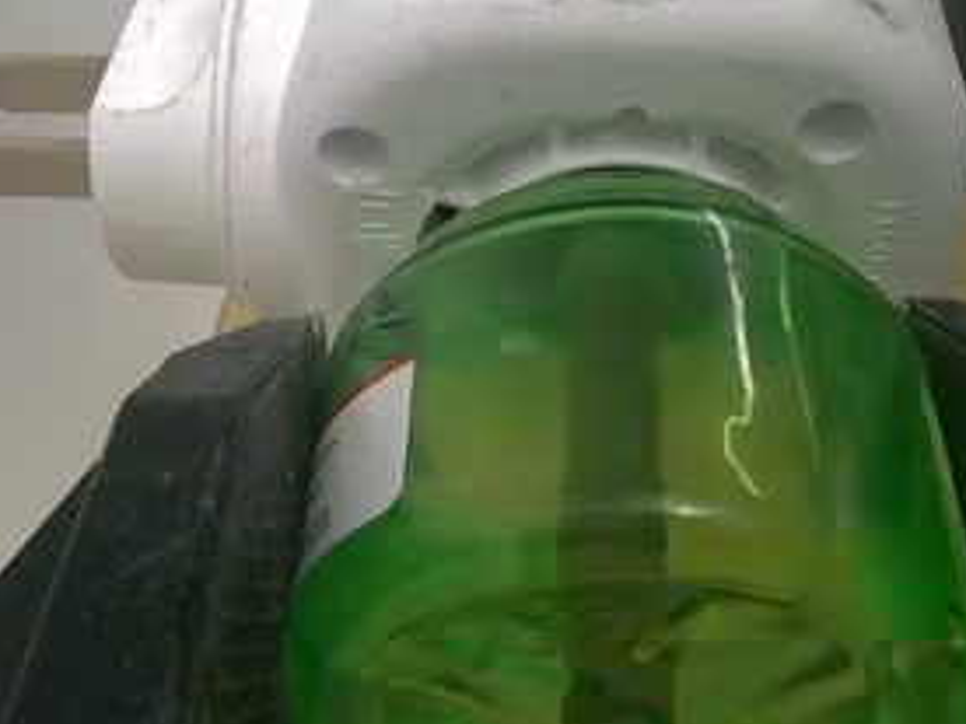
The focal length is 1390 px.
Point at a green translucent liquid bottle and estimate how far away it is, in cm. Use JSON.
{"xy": [635, 613], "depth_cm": 7.1}
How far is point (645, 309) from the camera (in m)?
0.078
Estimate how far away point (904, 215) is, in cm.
10.1
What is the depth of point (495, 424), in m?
0.075
